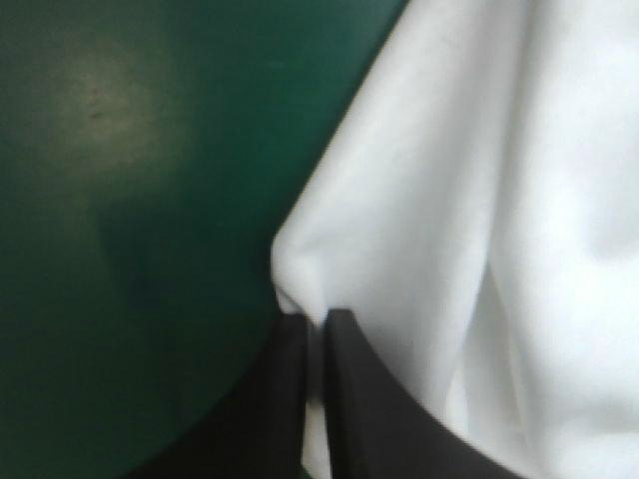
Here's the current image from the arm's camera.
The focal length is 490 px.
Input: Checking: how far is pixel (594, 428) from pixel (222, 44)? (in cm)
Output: Looks like 12.2 cm.
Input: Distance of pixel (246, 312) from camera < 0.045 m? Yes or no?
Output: no
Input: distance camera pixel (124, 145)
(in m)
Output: Roughly 0.099 m from the viewpoint.
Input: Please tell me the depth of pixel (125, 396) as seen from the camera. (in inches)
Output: I'd estimate 4.9 in.
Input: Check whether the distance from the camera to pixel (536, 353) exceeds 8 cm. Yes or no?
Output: yes
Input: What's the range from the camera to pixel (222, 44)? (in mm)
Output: Somewhere near 91 mm.
